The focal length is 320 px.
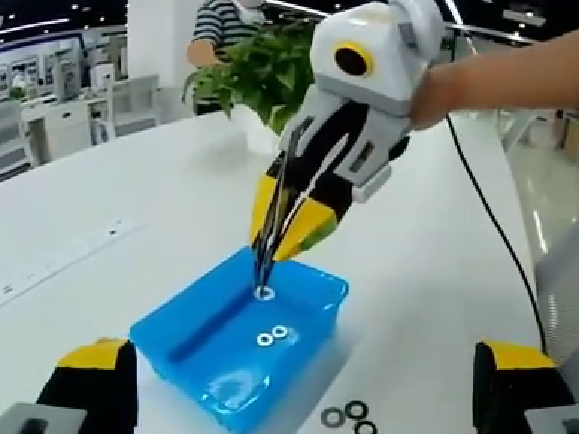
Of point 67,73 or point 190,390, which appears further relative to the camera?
point 67,73

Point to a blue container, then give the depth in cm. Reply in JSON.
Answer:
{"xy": [191, 342], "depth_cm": 27.6}

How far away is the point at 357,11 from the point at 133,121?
2.535 m

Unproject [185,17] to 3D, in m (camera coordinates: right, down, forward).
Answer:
(-1.065, -1.980, 2.577)

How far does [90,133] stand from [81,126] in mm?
108

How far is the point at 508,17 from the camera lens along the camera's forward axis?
3.656m

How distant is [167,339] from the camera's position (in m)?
0.257

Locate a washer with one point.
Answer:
(263, 291)

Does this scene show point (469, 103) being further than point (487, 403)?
Yes

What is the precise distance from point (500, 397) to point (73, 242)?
0.530 m

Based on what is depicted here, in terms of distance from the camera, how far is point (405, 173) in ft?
2.259

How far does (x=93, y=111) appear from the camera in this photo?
2181mm

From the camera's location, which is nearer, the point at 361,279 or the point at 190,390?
the point at 190,390

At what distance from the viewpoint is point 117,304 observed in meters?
0.314

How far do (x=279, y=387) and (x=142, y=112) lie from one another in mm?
2682

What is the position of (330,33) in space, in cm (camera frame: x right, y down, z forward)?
(2.4, -11.3, 17.1)

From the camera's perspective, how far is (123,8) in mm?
3682

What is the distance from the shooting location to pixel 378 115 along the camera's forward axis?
20.8cm

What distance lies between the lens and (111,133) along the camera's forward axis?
2110 mm
